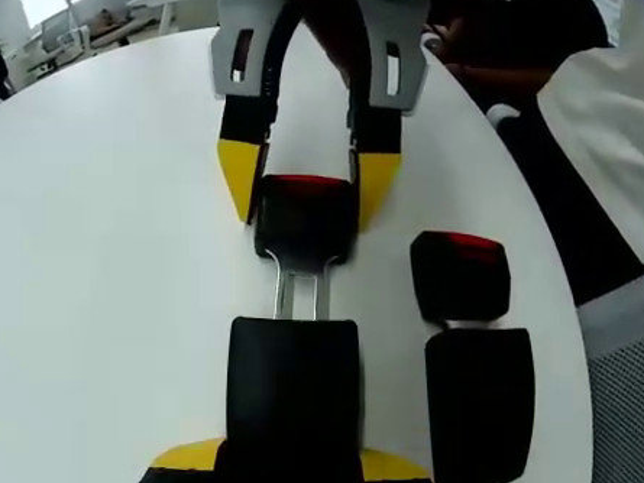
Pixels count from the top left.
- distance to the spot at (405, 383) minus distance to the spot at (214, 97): -11.4 cm
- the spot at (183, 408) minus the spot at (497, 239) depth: -8.3 cm
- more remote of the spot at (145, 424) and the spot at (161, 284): the spot at (161, 284)
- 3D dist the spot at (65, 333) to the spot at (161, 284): 6.5 cm
